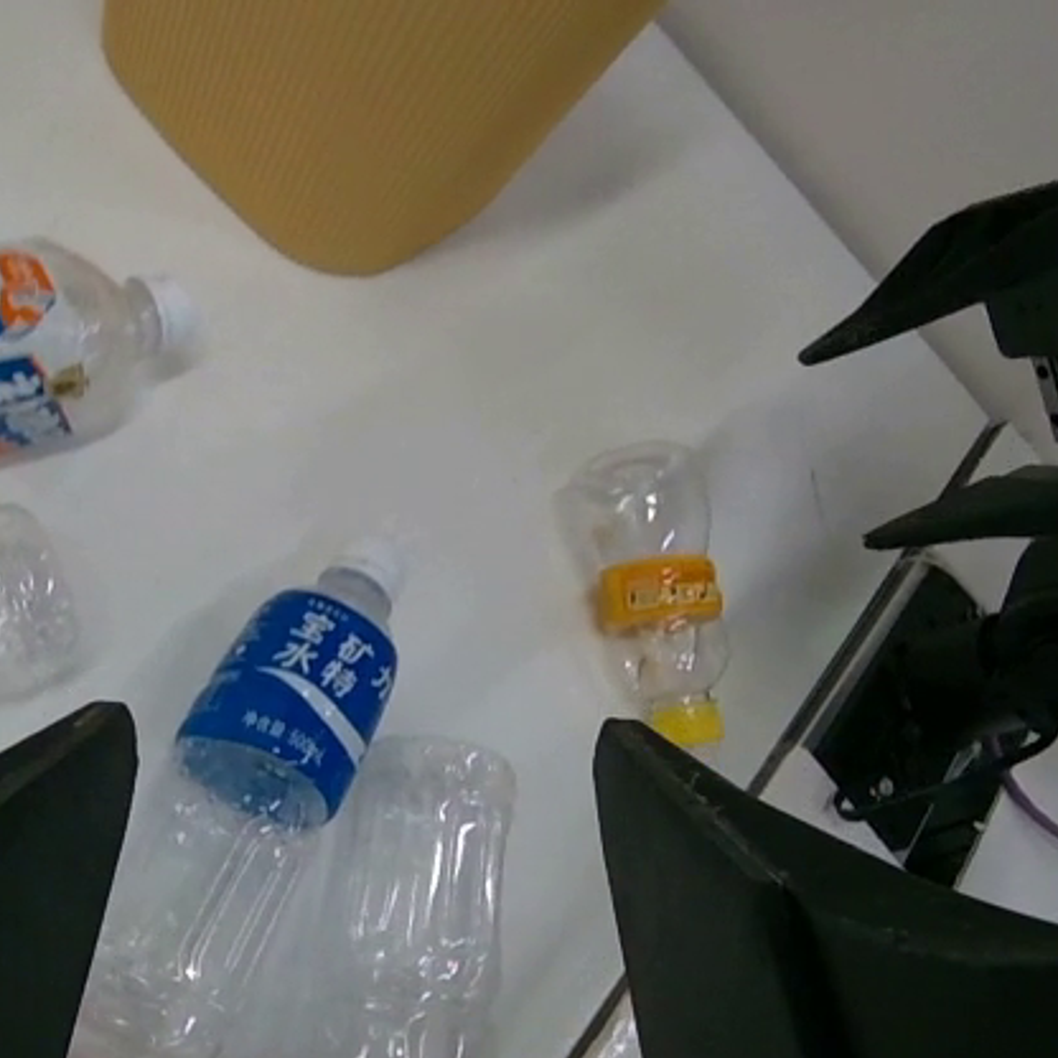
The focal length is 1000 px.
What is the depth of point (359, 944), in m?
0.387
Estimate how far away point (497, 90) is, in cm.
40.6
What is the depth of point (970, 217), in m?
0.354
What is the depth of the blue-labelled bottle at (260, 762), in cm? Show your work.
Actual size ≈ 20.9 cm
Edge pixels: (119, 1050), (370, 539)
Size in pixels = sqrt((370 - 119)^2 + (1050 - 539)^2) = 569 px
Distance from the camera = focal length * actual size / size in pixels = 1000 * 20.9 / 569 = 36.7 cm
